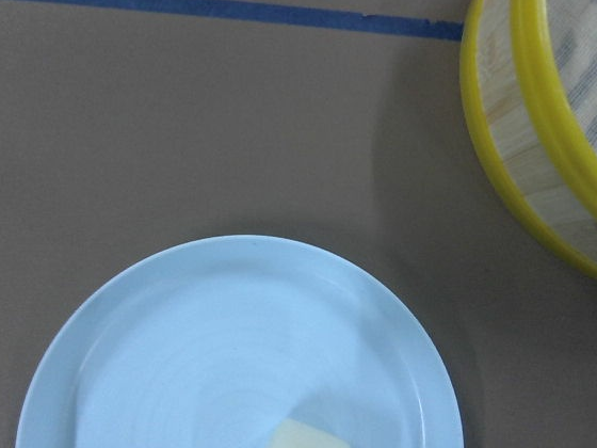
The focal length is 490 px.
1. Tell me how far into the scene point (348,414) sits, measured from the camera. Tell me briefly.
Close to 223 mm.
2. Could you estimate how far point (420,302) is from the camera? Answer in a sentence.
It's 233 mm away.
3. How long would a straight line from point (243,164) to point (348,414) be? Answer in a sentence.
I get 126 mm.
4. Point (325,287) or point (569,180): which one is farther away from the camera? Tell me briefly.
Point (325,287), I'd say.
